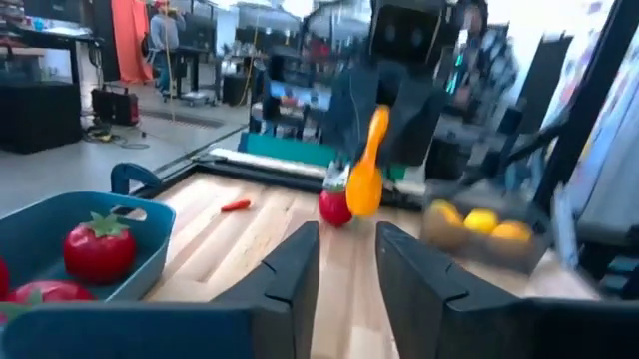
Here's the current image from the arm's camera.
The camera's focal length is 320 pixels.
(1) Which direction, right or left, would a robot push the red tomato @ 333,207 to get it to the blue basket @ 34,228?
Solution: left
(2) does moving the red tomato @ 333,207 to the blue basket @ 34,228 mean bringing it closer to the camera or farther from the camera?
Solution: closer
